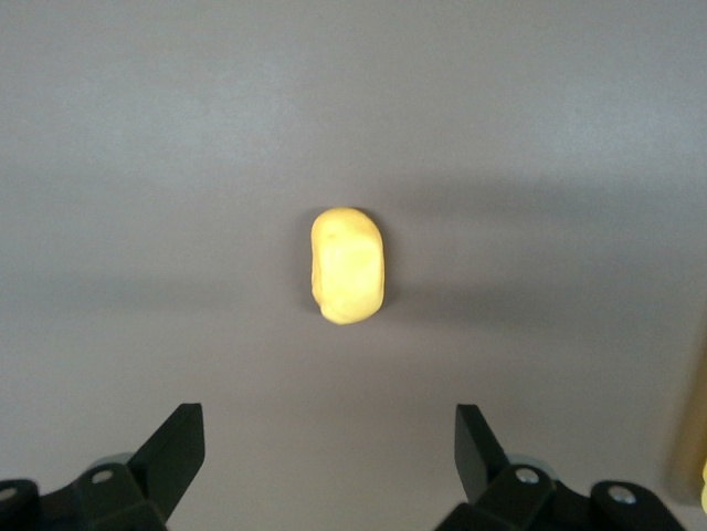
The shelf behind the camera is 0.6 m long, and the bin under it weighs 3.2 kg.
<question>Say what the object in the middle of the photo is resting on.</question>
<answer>A plain grey surface</answer>
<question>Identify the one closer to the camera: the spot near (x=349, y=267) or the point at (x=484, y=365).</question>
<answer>Should be the spot near (x=349, y=267).</answer>
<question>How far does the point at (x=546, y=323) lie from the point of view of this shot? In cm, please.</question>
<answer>37.4 cm.</answer>
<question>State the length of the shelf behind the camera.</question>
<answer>The shelf is 0.6 m long.</answer>
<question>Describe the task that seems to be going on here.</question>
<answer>The gripper seems to be getting ready to pick up the yellow lump.</answer>
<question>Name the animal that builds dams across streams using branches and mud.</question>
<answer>The beaver builds dams from branches and mud.</answer>
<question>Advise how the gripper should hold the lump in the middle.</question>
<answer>Gently, by its two long sides</answer>
